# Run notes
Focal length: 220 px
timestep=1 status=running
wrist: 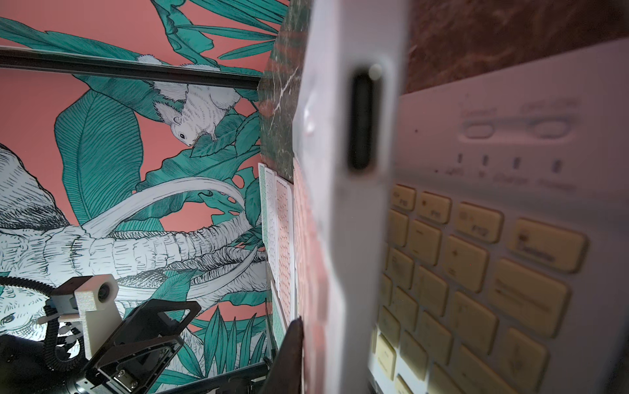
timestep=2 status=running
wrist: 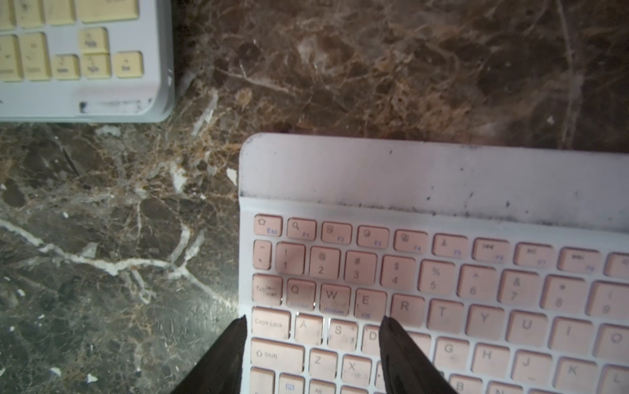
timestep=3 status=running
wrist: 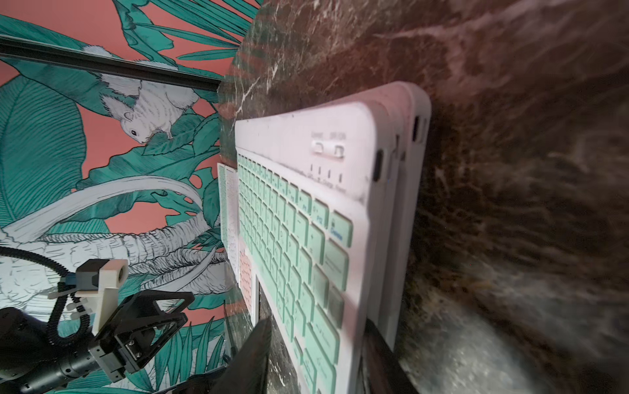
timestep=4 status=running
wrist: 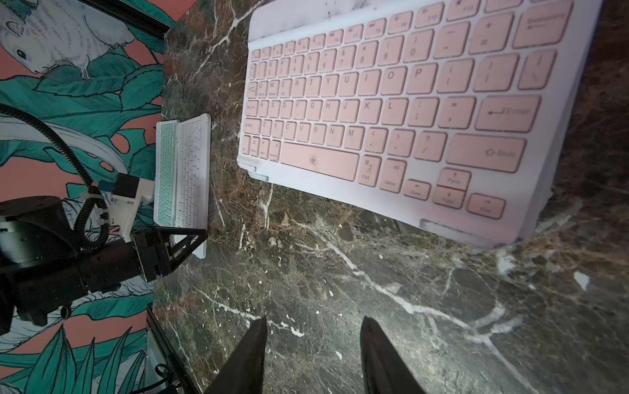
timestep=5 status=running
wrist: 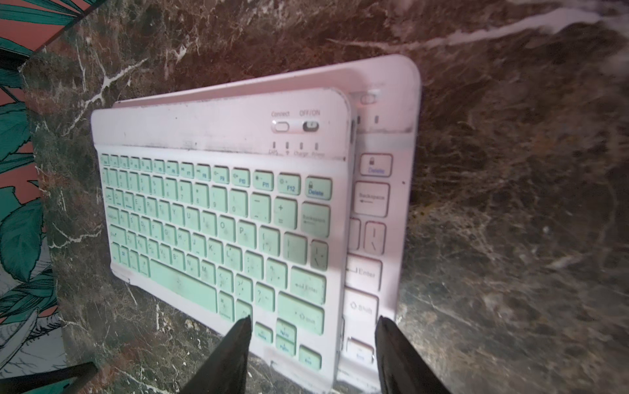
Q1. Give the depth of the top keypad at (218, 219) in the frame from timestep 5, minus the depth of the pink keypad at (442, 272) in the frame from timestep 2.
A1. 3.5 centimetres

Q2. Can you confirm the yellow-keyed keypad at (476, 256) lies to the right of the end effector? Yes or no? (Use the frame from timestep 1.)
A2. yes

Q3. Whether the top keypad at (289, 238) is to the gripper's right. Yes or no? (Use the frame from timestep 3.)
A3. no

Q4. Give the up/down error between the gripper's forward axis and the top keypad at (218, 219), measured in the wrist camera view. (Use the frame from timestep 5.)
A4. up by 1.8 centimetres

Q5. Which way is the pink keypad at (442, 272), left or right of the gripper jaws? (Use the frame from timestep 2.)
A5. right

